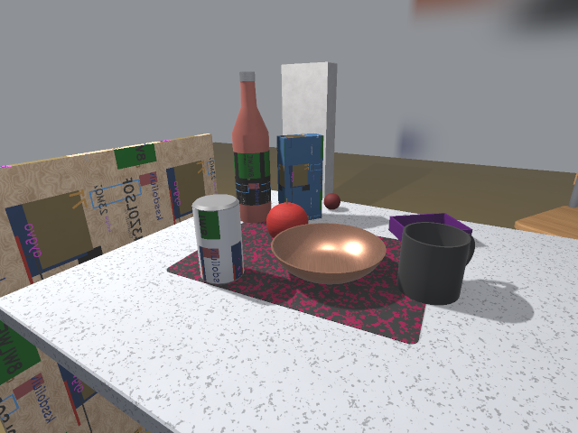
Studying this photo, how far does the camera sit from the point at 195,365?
1.141ft

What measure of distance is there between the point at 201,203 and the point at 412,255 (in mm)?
291

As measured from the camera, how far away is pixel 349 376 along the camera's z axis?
0.33m

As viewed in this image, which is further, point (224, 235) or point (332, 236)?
point (332, 236)

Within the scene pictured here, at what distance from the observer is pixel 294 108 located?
222.3cm

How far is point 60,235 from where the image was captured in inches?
27.50

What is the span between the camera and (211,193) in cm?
106.5

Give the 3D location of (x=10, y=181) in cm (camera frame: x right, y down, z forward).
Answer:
(-50.9, -6.4, 60.8)

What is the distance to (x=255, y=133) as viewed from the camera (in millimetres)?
653

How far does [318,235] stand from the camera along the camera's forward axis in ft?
1.93

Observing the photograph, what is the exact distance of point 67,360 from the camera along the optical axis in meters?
0.37

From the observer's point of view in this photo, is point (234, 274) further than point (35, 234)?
No

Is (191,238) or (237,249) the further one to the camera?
(191,238)

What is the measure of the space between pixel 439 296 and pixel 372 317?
9.5 cm

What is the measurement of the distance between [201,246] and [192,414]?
8.80 inches

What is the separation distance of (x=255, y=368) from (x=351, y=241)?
29.1 cm

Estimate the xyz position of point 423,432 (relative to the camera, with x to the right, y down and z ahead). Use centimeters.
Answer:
(11.2, 18.0, 27.7)
